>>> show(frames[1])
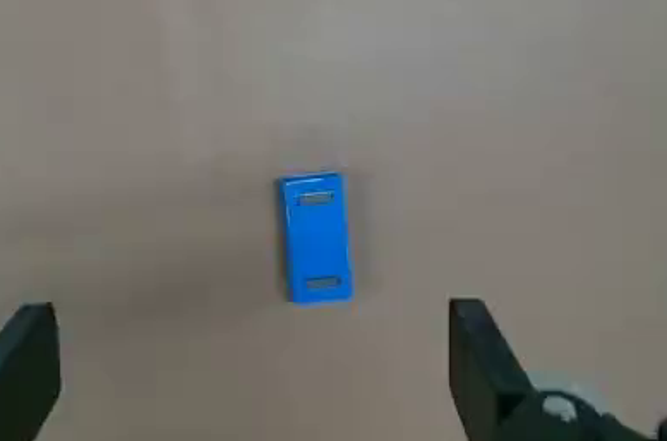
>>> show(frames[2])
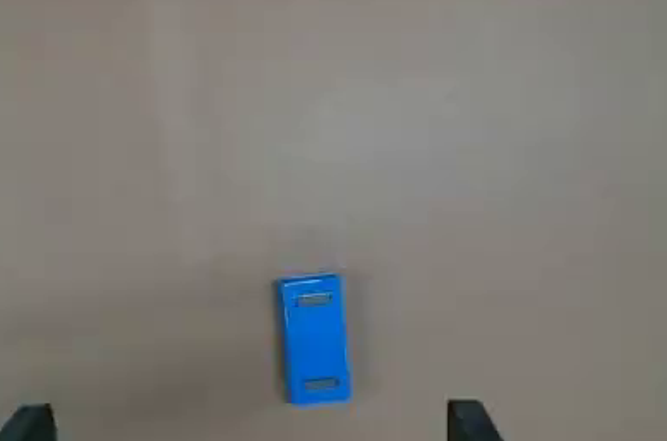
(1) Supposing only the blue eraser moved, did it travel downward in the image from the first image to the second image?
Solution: Yes
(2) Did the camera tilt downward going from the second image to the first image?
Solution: Yes
